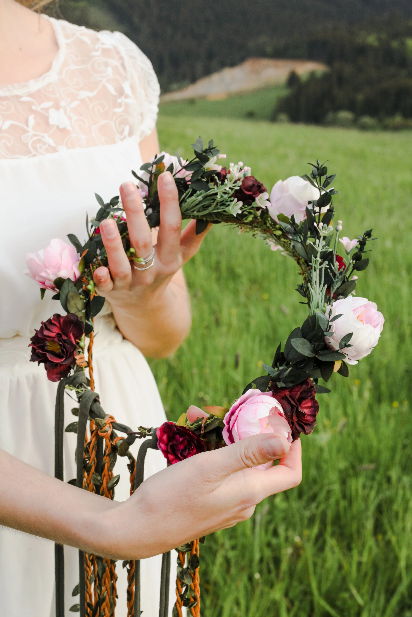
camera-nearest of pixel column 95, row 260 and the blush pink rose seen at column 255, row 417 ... The blush pink rose seen at column 255, row 417.
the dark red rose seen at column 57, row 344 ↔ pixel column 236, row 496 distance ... 0.20 meters.
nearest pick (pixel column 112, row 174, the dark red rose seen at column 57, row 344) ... The dark red rose seen at column 57, row 344.
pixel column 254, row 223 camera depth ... 0.67 meters.
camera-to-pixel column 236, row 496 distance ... 0.50 meters.
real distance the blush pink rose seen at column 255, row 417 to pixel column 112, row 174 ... 0.38 meters.
